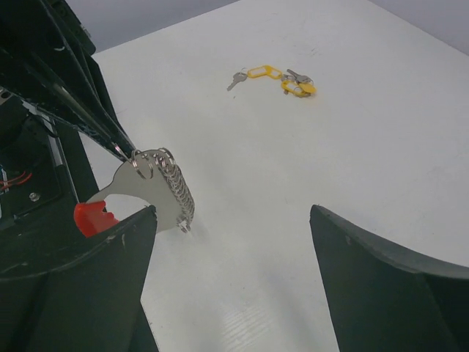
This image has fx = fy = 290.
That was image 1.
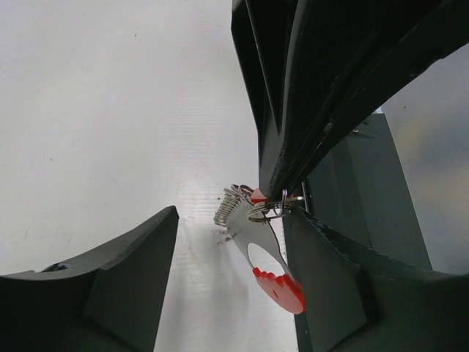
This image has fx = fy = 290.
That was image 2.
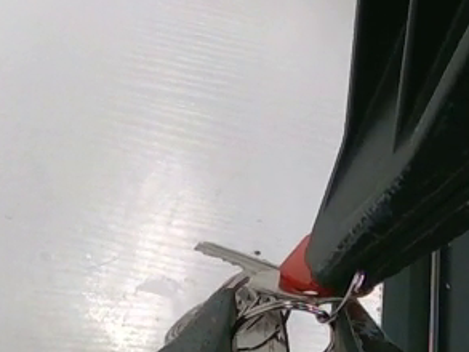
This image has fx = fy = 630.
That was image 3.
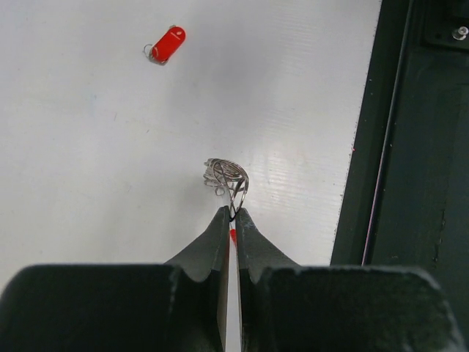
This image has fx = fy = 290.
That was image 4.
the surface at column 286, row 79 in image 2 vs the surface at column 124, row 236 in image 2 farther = The surface at column 124, row 236 in image 2
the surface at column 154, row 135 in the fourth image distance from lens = 32 cm
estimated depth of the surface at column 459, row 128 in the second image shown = 41 cm
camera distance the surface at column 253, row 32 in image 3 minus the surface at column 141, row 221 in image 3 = 6 cm
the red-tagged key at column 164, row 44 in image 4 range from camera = 33 cm
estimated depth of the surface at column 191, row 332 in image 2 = 27 cm
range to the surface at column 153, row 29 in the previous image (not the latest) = 37 cm
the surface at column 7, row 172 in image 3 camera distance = 32 cm
